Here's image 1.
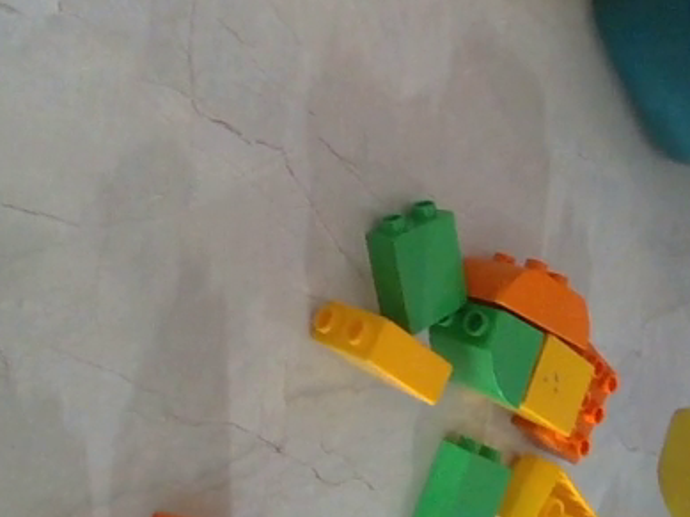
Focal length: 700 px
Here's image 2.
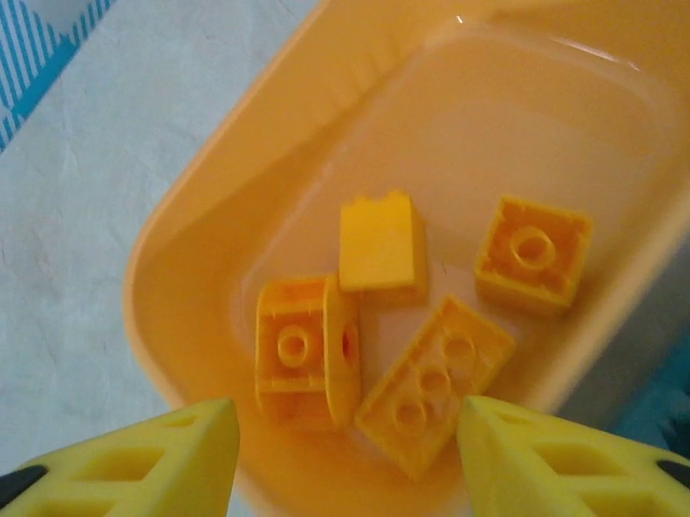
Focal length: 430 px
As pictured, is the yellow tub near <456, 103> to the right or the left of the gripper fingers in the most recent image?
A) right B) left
A
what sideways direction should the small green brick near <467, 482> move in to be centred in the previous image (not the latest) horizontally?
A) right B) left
B
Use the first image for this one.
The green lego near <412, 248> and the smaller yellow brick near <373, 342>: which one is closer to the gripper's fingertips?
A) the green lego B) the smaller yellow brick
B
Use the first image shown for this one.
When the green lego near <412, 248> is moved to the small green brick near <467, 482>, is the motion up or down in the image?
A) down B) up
A
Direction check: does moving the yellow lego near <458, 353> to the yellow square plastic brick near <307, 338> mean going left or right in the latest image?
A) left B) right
A
